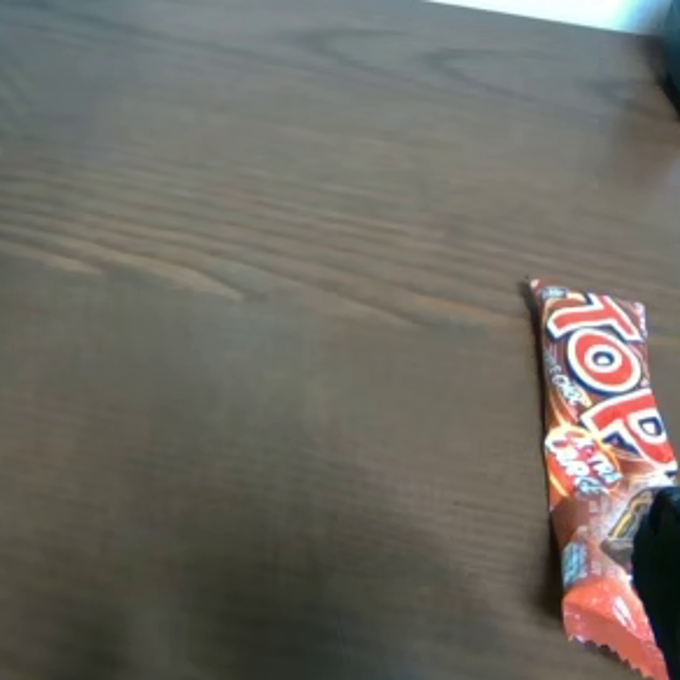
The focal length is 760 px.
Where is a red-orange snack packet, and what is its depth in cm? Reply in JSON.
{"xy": [606, 448], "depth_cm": 27.0}
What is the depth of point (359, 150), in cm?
41.6
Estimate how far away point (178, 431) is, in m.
0.272
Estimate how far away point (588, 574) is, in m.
0.218
